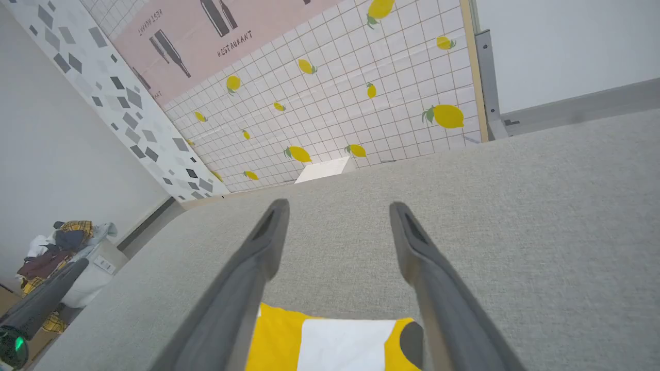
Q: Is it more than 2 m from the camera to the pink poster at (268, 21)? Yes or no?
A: No.
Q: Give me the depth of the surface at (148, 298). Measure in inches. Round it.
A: 16 in.
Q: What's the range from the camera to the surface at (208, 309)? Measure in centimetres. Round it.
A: 6 cm.
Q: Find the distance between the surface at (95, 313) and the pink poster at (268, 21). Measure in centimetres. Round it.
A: 85 cm.
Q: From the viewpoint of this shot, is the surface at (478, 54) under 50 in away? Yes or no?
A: Yes.
